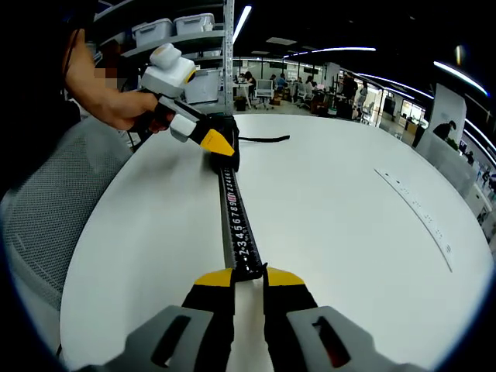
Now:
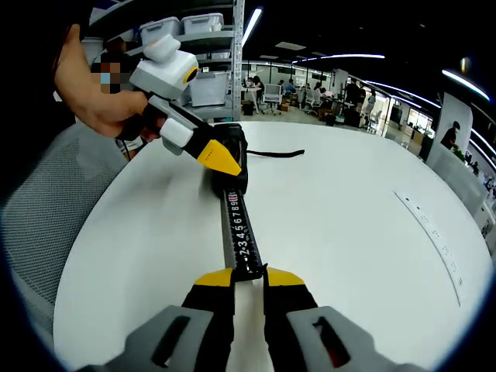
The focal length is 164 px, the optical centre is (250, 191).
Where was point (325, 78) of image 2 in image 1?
[316, 72]
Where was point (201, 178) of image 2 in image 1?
[202, 160]
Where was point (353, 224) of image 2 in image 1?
[331, 190]
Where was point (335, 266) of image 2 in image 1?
[314, 218]
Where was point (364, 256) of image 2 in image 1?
[341, 214]
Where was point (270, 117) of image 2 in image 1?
[262, 111]
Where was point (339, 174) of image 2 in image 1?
[320, 154]
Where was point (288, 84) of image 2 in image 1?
[280, 79]
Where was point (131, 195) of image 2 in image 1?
[141, 177]
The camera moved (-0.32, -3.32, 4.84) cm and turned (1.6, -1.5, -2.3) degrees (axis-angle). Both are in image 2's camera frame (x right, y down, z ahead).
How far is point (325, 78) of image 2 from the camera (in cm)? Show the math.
In image 1: (316, 72)
Lens distortion: too large to triangulate
Depth by eye ≈ 467.9 cm
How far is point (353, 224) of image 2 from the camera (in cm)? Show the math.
In image 1: (331, 190)
Lens distortion: too large to triangulate
Depth by eye ≈ 18.0 cm
